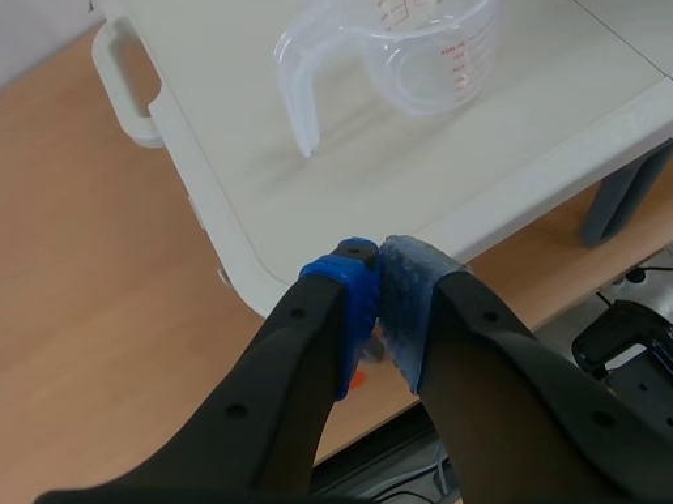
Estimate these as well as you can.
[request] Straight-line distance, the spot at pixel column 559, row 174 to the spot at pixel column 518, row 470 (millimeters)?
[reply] 240
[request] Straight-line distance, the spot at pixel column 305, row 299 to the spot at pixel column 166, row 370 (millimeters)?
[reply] 484
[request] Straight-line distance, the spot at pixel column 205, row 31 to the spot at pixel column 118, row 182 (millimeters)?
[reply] 314
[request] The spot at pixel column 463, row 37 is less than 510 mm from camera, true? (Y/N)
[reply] Y.
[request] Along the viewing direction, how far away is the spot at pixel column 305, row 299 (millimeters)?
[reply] 99
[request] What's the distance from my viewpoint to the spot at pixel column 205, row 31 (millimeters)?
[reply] 385
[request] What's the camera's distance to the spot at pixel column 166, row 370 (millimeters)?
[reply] 537
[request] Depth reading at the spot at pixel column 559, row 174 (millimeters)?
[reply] 282
